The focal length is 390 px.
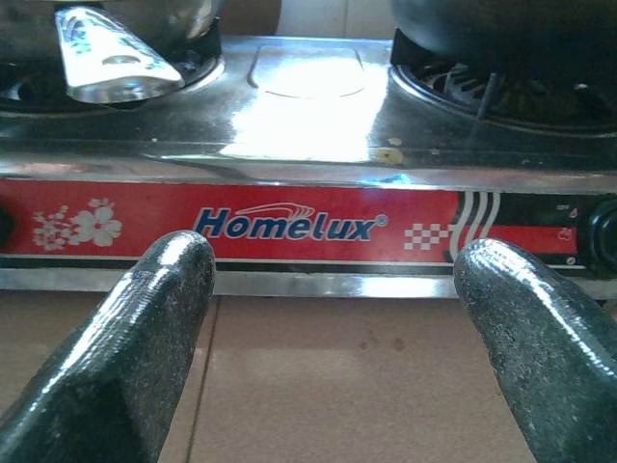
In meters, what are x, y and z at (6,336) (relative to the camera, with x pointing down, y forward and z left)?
(0.067, 0.249, 0.196)

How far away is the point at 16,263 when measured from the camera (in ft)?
0.76

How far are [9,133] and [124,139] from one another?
7.3cm

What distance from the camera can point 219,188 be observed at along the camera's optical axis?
0.748ft

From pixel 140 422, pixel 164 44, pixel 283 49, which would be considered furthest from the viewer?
pixel 283 49

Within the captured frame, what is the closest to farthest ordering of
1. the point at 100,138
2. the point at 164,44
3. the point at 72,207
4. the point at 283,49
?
the point at 72,207, the point at 100,138, the point at 164,44, the point at 283,49

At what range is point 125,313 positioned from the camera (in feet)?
0.21

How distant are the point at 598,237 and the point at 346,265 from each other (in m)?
0.16

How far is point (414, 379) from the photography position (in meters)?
0.24

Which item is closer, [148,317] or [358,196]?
[148,317]

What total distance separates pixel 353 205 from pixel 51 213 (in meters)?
0.18

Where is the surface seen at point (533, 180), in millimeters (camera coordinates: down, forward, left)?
(-32, 241, -139)

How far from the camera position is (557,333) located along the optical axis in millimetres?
66

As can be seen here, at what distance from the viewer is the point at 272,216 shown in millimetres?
231

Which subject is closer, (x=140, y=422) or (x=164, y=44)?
(x=140, y=422)

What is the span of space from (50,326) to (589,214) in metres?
0.36

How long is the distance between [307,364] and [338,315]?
0.04 metres

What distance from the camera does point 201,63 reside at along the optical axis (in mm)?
372

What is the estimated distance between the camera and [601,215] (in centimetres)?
24.5

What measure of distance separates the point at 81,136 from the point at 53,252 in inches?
3.02

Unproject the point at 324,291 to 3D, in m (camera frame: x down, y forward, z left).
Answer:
(0.038, 0.244, -0.008)

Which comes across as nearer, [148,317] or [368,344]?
[148,317]

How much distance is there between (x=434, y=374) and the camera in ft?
0.80
